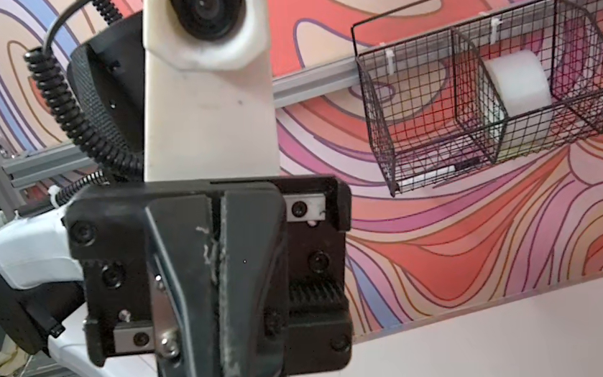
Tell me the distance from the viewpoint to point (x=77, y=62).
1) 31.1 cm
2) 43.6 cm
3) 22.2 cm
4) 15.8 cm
3
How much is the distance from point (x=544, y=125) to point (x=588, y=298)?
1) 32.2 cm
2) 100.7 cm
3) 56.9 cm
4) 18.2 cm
1
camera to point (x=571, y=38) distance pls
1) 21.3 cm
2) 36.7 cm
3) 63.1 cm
3
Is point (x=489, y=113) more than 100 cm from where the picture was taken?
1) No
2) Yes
1
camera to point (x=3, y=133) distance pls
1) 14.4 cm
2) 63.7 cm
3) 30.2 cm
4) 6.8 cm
2
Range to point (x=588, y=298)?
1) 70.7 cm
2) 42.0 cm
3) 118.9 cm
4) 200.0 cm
1
